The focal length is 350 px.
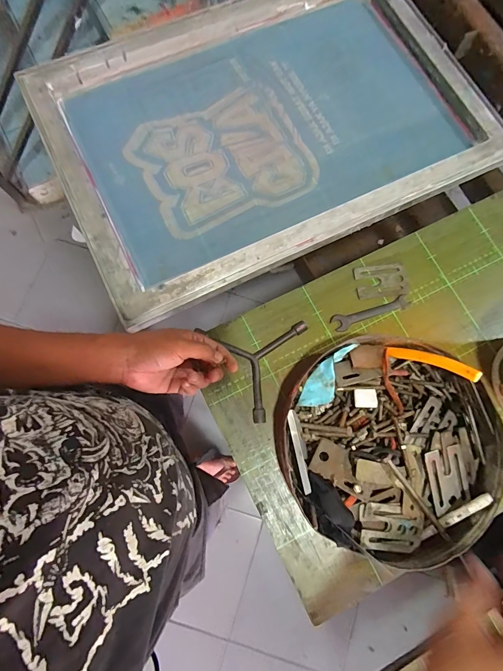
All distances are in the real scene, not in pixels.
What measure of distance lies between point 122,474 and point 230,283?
29.0 centimetres

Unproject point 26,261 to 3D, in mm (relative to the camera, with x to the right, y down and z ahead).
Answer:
(-993, -326, 1643)

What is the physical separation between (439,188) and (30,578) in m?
0.648

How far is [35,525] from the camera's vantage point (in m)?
0.229

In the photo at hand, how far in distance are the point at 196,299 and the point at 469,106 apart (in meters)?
0.535

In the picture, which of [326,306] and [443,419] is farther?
[326,306]

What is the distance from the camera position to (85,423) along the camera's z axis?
32.4 cm

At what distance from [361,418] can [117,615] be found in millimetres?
330

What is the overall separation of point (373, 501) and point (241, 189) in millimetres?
484

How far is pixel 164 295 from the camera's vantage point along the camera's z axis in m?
0.497

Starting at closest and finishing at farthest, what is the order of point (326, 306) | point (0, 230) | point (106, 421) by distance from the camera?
point (106, 421), point (326, 306), point (0, 230)

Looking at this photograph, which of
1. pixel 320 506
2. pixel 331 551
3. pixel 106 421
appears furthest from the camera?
pixel 331 551

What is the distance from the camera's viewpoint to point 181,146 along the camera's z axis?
1.945 ft

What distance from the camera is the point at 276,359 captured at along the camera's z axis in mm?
505

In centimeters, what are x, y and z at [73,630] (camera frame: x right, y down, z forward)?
(-10.8, 18.2, 21.7)

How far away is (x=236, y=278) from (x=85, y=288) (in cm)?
141.8

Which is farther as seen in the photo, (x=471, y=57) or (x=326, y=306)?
(x=471, y=57)

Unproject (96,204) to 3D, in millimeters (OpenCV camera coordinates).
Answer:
(-223, -188, 534)

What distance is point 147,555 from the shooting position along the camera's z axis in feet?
0.965

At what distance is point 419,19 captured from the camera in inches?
23.70

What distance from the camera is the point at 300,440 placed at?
42.9 centimetres

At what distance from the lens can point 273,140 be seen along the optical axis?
593mm

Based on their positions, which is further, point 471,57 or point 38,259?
point 38,259
